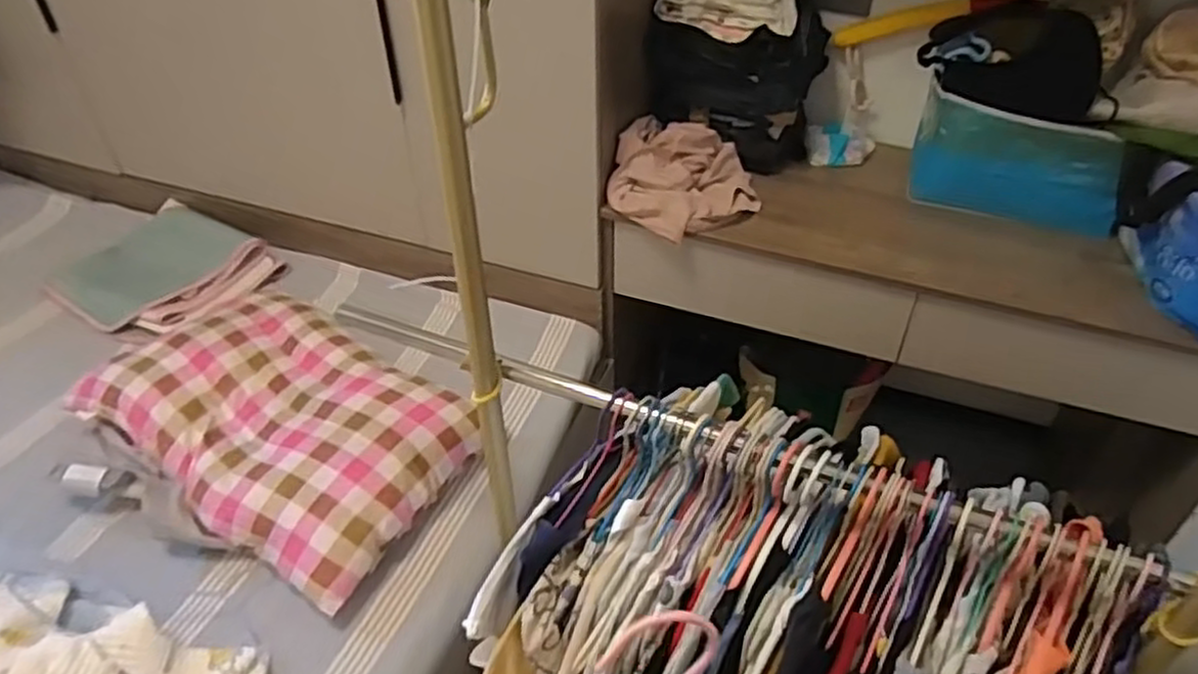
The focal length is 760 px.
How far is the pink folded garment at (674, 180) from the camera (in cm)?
139.3
